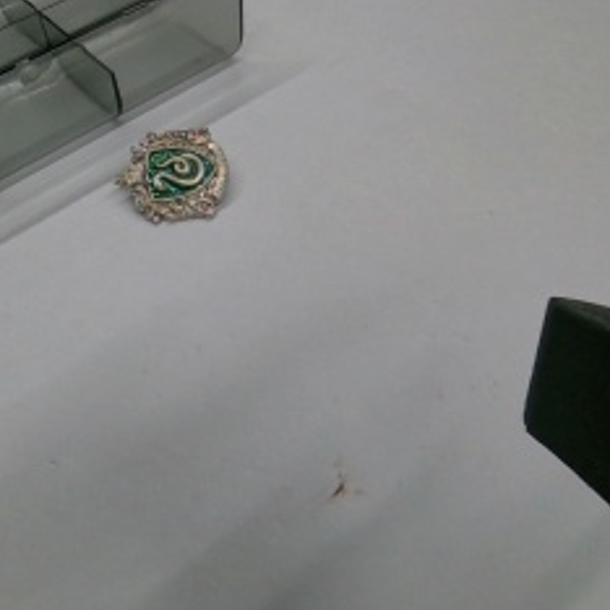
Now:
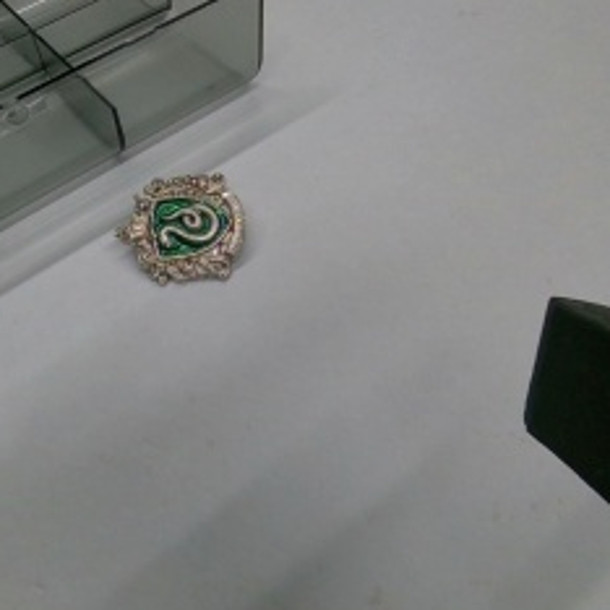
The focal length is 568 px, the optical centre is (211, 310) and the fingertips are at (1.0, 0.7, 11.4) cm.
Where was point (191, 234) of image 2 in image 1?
[180, 179]
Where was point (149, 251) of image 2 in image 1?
[145, 195]
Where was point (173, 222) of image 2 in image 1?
[165, 169]
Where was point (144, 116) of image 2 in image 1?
[139, 85]
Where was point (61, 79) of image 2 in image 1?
[62, 45]
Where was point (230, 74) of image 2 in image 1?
[214, 49]
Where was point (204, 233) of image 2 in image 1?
[192, 178]
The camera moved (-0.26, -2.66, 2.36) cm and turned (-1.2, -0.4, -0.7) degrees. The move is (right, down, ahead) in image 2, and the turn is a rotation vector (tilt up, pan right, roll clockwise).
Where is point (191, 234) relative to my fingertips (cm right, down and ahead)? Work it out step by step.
Same point in image 1: (180, 179)
Lens distortion: small
Without the rotation = (180, 179) rotated by (1.2, 0.4, 0.7) degrees = (186, 166)
Shift in y = 166 - 234 = -68 px
Pixels from centre = 166 - 310 = -144 px
Depth = (focal length · move down - pixels from centre · move ahead) / shift = (568 · (-2.66) - (-144) · 2.36) / (-68) = (-1510.88 - (-339.84)) / (-68) = -1171.04 / (-68) = 17.2 cm
Right of the camera = (x - centre x) · depth / focal length = (191 - 211) · 17.2 / 568 = -0.6 cm
Down from the camera = (y - centre y) · depth / focal length = (234 - 310) · 17.2 / 568 = -2.3 cm
From the fingertips = (right, down, depth) - fingertips = (-0.6, -2.3, 17.2) - (1.0, 0.7, 11.4) = (-1.6, -3.0, 5.8) cm
If I closed now, would that point be between the fingertips? no
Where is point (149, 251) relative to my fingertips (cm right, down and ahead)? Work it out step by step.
Same point in image 1: (145, 195)
Lens distortion: small
Without the rotation = (145, 195) rotated by (1.2, 0.4, 0.7) degrees = (150, 182)
Shift in y = 182 - 251 = -69 px
Pixels from centre = 182 - 310 = -128 px
Depth = (focal length · move down - pixels from centre · move ahead) / shift = (568 · (-2.66) - (-128) · 2.36) / (-69) = (-1510.88 - (-302.08)) / (-69) = -1208.8 / (-69) = 17.5 cm
Right of the camera = (x - centre x) · depth / focal length = (149 - 211) · 17.5 / 568 = -1.9 cm
Down from the camera = (y - centre y) · depth / focal length = (251 - 310) · 17.5 / 568 = -1.8 cm
From the fingertips = (right, down, depth) - fingertips = (-1.9, -1.8, 17.5) - (1.0, 0.7, 11.4) = (-2.9, -2.5, 6.1) cm
If I closed now, would that point be between the fingertips? no
